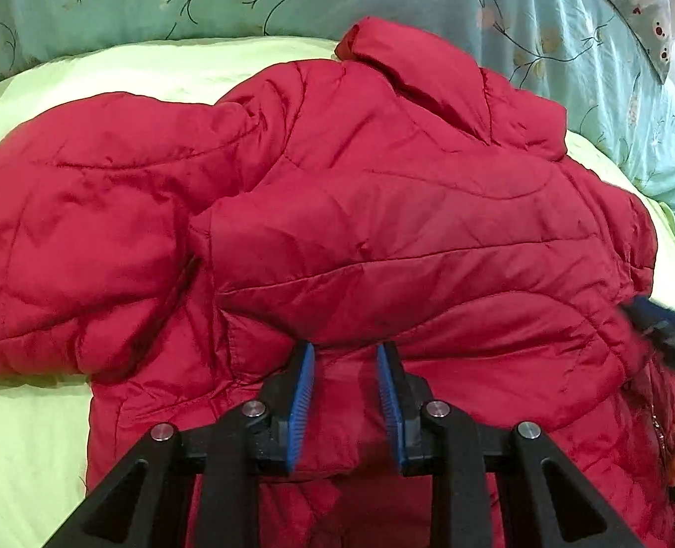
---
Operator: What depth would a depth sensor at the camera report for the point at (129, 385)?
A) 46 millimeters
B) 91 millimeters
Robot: B
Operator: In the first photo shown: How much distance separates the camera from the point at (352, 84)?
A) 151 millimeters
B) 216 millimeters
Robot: A
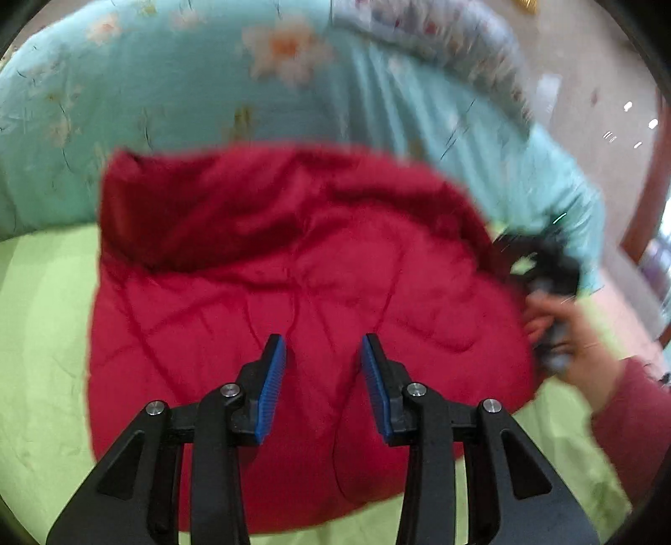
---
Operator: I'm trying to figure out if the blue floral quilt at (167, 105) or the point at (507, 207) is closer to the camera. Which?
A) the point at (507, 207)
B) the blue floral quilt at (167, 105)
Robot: B
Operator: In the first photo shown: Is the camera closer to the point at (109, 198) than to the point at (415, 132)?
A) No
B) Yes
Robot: B
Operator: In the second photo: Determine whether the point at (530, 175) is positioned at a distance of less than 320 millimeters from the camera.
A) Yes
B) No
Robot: B
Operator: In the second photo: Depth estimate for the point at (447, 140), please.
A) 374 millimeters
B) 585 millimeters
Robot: A
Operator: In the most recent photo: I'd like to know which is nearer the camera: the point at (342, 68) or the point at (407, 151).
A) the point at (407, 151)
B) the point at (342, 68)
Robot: B
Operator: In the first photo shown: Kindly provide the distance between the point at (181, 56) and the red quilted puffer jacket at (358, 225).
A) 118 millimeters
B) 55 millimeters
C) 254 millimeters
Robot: C
